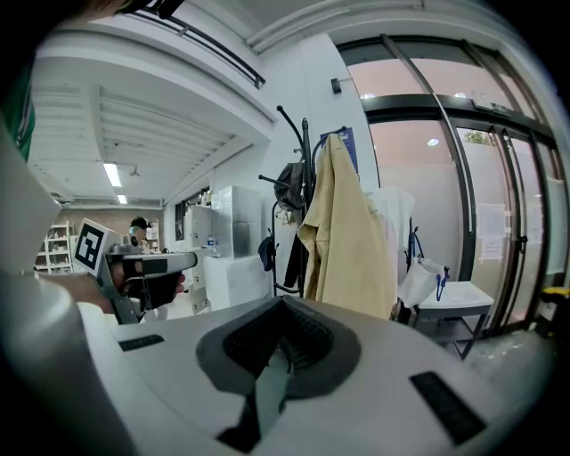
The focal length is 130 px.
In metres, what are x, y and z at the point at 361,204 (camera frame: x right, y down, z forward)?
(0.144, -0.047, 0.232)

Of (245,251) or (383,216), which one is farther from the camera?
(245,251)

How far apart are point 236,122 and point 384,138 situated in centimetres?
151.0

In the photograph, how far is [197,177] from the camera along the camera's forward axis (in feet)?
7.588

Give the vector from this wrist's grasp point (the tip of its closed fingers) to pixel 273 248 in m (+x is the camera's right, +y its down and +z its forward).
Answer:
(-0.089, 0.118, 1.040)

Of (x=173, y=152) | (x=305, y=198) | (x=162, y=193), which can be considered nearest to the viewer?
(x=305, y=198)

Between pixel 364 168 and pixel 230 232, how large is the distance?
125.4 cm

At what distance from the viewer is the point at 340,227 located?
0.786 feet

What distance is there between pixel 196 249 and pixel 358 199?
1.436 meters

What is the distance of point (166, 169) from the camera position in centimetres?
216.7

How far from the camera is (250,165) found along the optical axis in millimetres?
1606

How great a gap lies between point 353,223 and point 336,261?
0.249 ft

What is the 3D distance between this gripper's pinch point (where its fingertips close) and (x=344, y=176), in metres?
0.244

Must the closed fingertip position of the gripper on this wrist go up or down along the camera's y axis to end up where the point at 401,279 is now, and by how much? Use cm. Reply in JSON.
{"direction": "down", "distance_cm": 28.6}

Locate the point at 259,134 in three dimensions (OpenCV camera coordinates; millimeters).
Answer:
(-280, -1049, 1290)

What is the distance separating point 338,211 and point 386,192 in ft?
2.570

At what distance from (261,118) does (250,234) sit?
1.313m

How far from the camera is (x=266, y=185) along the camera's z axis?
148.1 centimetres

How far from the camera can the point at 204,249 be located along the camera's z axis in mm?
1274

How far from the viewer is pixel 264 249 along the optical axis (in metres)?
1.107

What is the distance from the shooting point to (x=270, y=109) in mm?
1230

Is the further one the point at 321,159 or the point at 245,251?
the point at 245,251

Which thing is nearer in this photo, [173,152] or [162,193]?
[173,152]

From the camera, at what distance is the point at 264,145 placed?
4.892 ft

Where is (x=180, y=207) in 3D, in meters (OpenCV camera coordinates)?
(-3.362, -0.683, 3.668)

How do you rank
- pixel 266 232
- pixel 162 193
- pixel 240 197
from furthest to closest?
pixel 162 193, pixel 266 232, pixel 240 197

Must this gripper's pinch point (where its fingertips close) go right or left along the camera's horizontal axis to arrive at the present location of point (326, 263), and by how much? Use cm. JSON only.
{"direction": "right", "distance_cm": 9.0}
